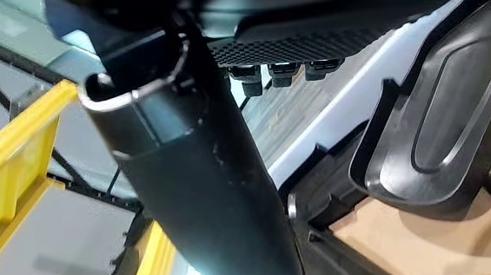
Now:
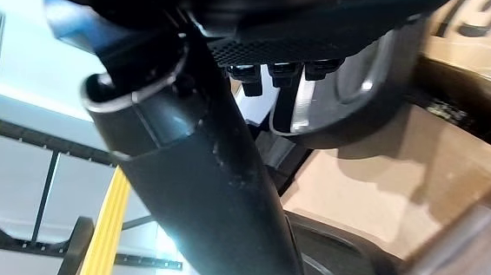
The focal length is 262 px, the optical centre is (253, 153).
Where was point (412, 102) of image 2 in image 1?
[483, 187]
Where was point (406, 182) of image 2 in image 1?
[460, 254]
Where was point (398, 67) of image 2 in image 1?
[480, 164]
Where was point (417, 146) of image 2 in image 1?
[478, 227]
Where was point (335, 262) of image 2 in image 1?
out of view
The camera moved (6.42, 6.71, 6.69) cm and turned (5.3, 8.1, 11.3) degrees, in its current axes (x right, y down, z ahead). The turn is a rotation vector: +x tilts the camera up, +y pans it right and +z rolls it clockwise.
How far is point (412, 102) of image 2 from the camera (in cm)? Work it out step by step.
In image 1: (483, 187)
Lens distortion: small
Without the rotation = (483, 187) rotated by (-5.3, -8.1, -11.3) degrees = (430, 169)
Disparity in y = 169 - 102 = 67 px
Pixels from centre = 169 - 153 = 16 px
Depth = (focal length * move down - pixels from centre * move ahead) / disparity = (262 * 6.71 - 16 * 6.69) / 67 = (1758.02 - 107.04) / 67 = 1650.98 / 67 = 24.6 cm
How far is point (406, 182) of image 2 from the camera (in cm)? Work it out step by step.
In image 1: (460, 254)
Lens distortion: small
Without the rotation = (460, 254) rotated by (-5.3, -8.1, -11.3) degrees = (427, 234)
Disparity in y = 234 - 182 = 52 px
Pixels from centre = 234 - 153 = 81 px
Depth = (focal length * move down - pixels from centre * move ahead) / disparity = (262 * 6.71 - 81 * 6.69) / 52 = (1758.02 - 541.89) / 52 = 1216.13 / 52 = 23.4 cm
